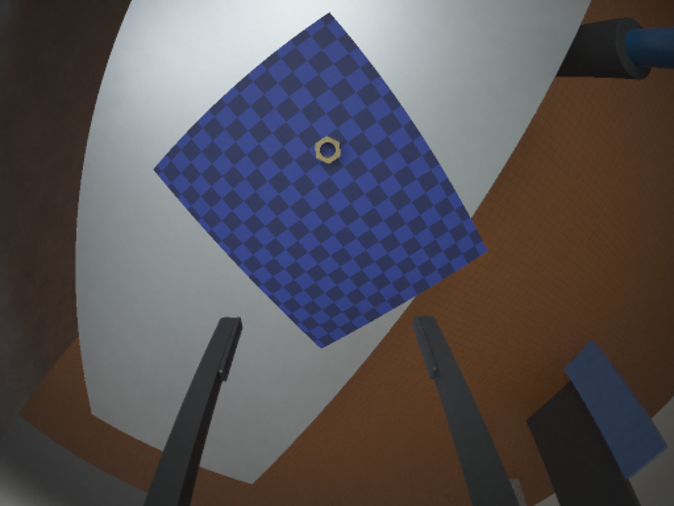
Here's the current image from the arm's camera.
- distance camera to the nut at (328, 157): 33.0 centimeters
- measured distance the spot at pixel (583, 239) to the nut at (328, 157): 134.0 centimeters
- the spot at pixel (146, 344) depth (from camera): 47.9 centimeters
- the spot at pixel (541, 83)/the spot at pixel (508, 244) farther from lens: the spot at pixel (508, 244)
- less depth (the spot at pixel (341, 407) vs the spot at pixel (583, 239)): the spot at pixel (583, 239)
